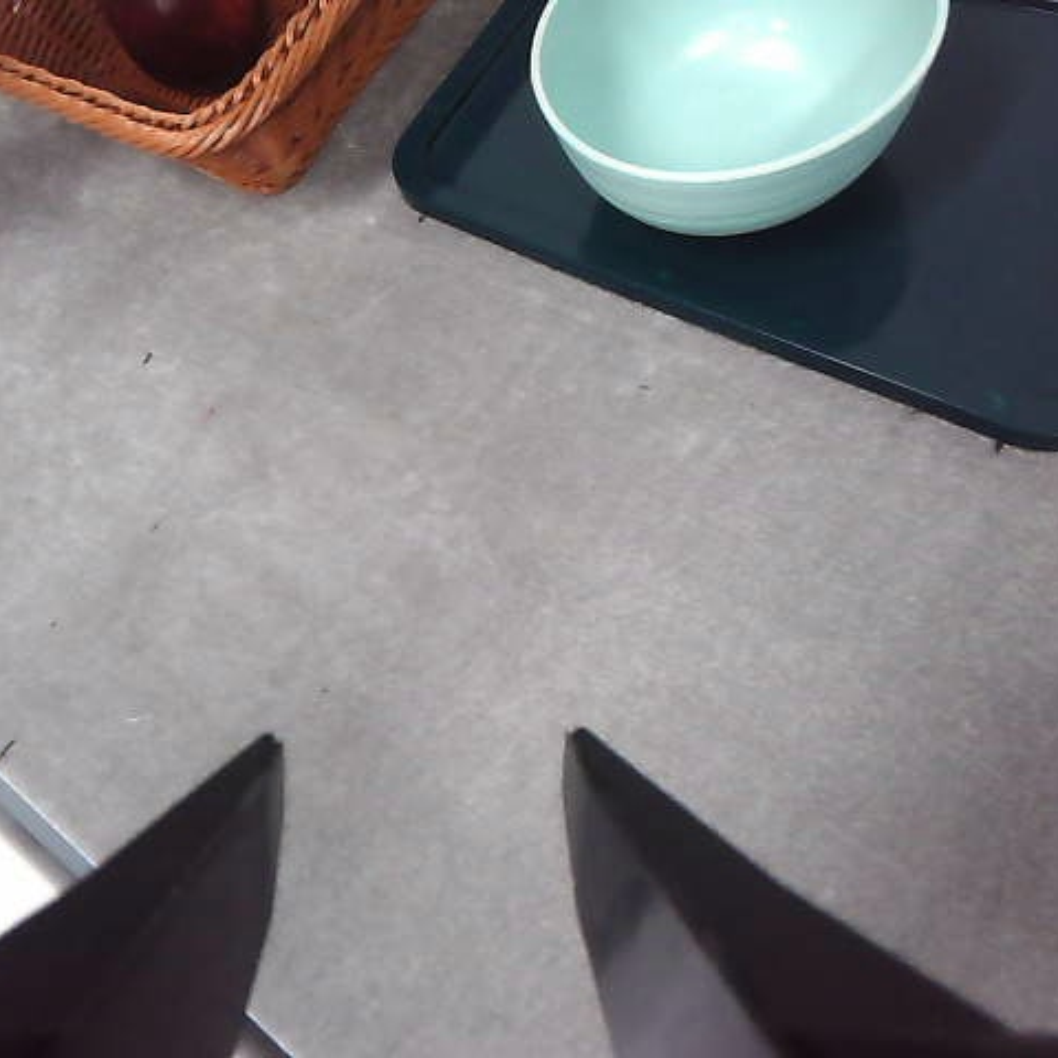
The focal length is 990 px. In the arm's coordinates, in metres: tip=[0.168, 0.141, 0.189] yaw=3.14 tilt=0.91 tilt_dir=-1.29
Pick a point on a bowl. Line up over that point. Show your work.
Bowl: at (713, 115)
Spot straight below the gripper: (633, 924)
Error right in the picture: about 0.056 m
Error up in the picture: about 0.265 m
Picture right, in the arm's axes = (cos(yaw), sin(yaw)) = (cos(3.14), sin(3.14)) = (-1.000, 0.002)
Picture up, in the arm's axes = (-sin(yaw), cos(yaw)) = (-0.002, -1.000)
Move = error right * picture right + error up * picture up = 0.056 * (-1.000, 0.002) + 0.265 * (-0.002, -1.000) = (-0.057, -0.265) m
Goal = tip + move = (0.168, 0.141) + (-0.057, -0.265) = (0.111, -0.124) m
Length of the move = sqrt((-0.057)^2 + (-0.265)^2) = 0.271 m
Already lined up (within 0.02 m)? 0.271 >= 0.02, so no
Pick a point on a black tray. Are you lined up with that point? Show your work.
Black tray: at (942, 287)
Spot straight below the gripper: (633, 924)
Error right in the picture: about 0.112 m
Error up in the picture: about 0.179 m
Picture right, in the arm's axes = (cos(yaw), sin(yaw)) = (cos(3.14), sin(3.14)) = (-1.000, 0.002)
Picture up, in the arm's axes = (-sin(yaw), cos(yaw)) = (-0.002, -1.000)
Move = error right * picture right + error up * picture up = 0.112 * (-1.000, 0.002) + 0.179 * (-0.002, -1.000) = (-0.112, -0.179) m
Goal = tip + move = (0.168, 0.141) + (-0.112, -0.179) = (0.056, -0.038) m
Length of the move = sqrt((-0.112)^2 + (-0.179)^2) = 0.211 m
Lined up (within 0.02 m)? 0.211 >= 0.02, so no
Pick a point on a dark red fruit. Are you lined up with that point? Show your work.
Dark red fruit: at (197, 45)
Spot straight below the gripper: (633, 924)
Error right in the picture: about -0.138 m
Error up in the picture: about 0.334 m
Picture right, in the arm's axes = (cos(yaw), sin(yaw)) = (cos(3.14), sin(3.14)) = (-1.000, 0.002)
Picture up, in the arm's axes = (-sin(yaw), cos(yaw)) = (-0.002, -1.000)
Move = error right * picture right + error up * picture up = -0.138 * (-1.000, 0.002) + 0.334 * (-0.002, -1.000) = (0.137, -0.334) m
Goal = tip + move = (0.168, 0.141) + (0.137, -0.334) = (0.305, -0.193) m
Length of the move = sqrt(0.137^2 + (-0.334)^2) = 0.361 m
Lined up (within 0.02 m)? 0.361 >= 0.02, so no
